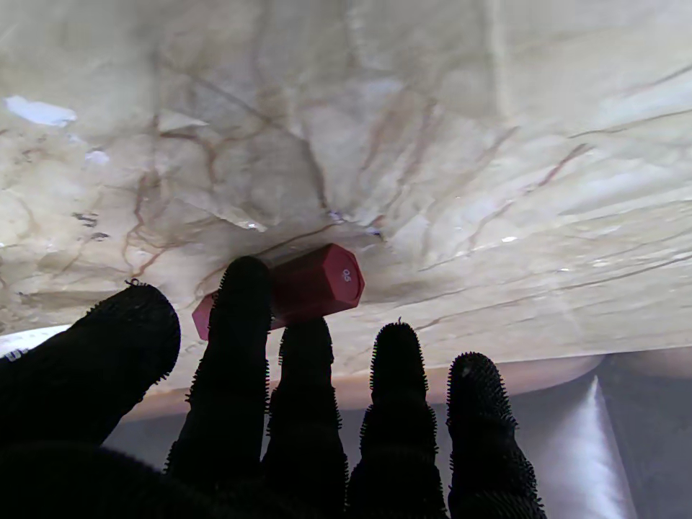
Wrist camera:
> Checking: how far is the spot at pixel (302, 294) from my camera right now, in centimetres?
It's about 13.4 cm away.
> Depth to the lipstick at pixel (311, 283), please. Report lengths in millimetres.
Looks like 132 mm.
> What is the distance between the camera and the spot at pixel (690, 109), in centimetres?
It's about 8.9 cm away.
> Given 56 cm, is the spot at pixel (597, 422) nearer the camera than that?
Yes
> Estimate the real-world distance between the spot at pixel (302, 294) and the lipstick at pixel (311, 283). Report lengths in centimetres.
0.6 cm or so.
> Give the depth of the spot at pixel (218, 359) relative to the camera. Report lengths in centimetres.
I'd estimate 10.3 cm.
